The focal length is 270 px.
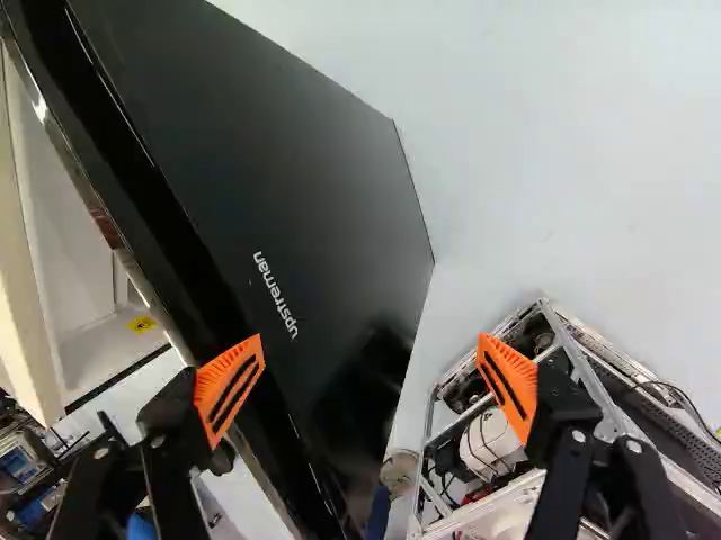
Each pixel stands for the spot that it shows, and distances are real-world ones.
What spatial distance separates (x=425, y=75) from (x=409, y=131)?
13.7cm

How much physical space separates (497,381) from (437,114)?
805 millimetres

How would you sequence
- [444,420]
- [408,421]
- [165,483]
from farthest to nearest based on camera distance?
[408,421] > [444,420] > [165,483]

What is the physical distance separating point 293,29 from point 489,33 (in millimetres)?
549

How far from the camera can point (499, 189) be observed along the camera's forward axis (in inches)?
30.42

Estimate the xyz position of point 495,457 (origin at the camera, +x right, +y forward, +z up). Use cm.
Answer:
(26.7, 57.5, -38.2)

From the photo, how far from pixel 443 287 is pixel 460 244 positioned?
0.523 ft

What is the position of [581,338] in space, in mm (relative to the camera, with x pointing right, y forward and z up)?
(630, 798, -171)

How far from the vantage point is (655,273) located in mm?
733

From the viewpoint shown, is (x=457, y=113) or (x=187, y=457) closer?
(x=187, y=457)

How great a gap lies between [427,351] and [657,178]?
32.71 inches

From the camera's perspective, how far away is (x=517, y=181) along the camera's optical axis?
752mm

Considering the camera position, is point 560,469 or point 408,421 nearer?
point 560,469

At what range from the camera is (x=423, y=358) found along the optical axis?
1.063 m

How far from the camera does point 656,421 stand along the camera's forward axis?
1.929ft

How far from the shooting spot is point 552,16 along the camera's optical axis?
0.604 m

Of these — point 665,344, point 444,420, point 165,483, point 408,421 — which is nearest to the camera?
point 165,483

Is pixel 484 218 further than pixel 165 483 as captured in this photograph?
Yes

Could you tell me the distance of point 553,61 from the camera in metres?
0.635

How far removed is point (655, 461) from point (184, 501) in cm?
16.2

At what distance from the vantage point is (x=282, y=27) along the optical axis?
0.780 metres

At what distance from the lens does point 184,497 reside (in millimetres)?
84

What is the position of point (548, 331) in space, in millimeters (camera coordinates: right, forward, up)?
(500, 758, -143)
